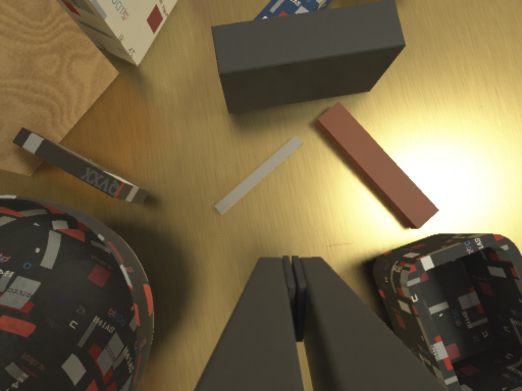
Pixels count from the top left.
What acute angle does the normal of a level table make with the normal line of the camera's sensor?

7 degrees

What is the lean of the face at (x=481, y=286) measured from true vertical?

0 degrees

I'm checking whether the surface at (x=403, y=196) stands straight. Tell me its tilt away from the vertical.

90 degrees

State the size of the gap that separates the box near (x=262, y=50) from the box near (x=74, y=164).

4 inches

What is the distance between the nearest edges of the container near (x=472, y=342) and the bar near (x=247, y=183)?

4 inches

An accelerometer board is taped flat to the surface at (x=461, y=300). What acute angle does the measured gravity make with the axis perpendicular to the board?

0 degrees

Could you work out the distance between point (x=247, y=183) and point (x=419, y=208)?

5 inches

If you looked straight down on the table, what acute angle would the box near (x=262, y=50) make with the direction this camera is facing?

77 degrees

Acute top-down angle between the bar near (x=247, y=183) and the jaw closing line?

41 degrees

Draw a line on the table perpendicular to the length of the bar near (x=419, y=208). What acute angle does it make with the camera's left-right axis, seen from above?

44 degrees

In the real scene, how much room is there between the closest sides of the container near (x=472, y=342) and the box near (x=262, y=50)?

5 inches

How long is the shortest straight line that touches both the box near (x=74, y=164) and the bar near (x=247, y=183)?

2 inches

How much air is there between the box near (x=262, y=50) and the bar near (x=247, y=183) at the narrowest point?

1 inch

